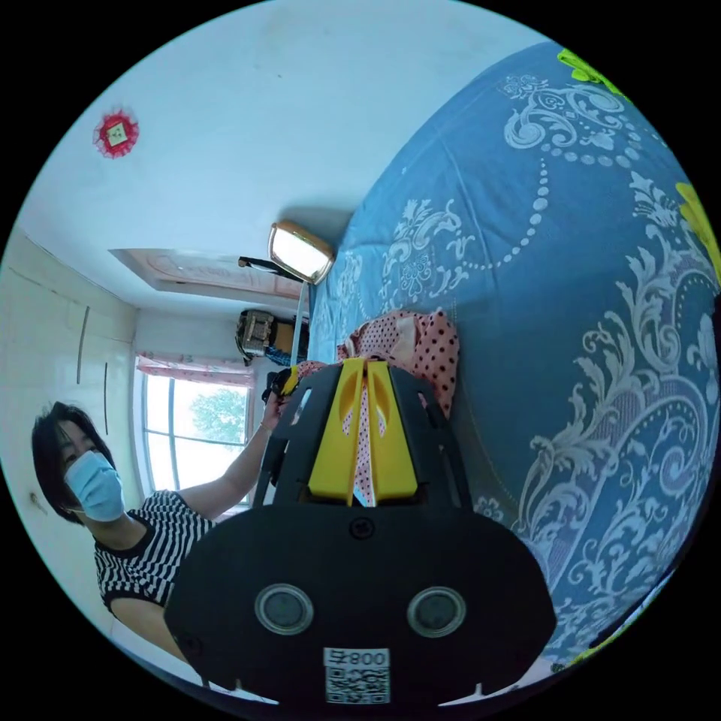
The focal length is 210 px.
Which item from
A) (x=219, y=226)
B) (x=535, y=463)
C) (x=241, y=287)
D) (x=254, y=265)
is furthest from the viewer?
(x=241, y=287)

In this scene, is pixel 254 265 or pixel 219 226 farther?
pixel 254 265

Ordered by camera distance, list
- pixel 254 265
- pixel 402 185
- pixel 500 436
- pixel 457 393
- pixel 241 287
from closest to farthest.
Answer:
pixel 500 436, pixel 457 393, pixel 402 185, pixel 254 265, pixel 241 287

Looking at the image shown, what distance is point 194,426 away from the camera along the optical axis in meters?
2.690

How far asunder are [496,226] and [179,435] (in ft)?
13.823

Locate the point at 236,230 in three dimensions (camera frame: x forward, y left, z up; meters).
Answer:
(0.836, 0.658, 0.696)

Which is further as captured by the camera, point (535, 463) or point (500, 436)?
point (500, 436)

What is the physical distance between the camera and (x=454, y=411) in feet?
0.793

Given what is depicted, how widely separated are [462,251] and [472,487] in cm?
29.8

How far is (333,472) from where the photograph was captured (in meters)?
0.064

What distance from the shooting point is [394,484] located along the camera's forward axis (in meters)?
0.061

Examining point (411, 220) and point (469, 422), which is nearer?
point (469, 422)

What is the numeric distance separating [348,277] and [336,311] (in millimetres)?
137

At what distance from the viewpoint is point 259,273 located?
149.3cm

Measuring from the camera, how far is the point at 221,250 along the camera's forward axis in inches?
39.68

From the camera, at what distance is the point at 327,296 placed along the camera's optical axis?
93.0 cm

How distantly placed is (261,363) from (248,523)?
3228 millimetres

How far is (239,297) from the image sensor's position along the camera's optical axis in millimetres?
1920

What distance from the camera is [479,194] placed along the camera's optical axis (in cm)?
21.0

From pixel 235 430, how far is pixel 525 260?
12.350ft

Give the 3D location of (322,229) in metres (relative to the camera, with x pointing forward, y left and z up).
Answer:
(0.853, 0.192, 0.637)

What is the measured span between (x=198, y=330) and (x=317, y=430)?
349.6 cm

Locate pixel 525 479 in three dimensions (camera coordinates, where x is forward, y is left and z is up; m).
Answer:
(0.142, -0.148, -0.104)
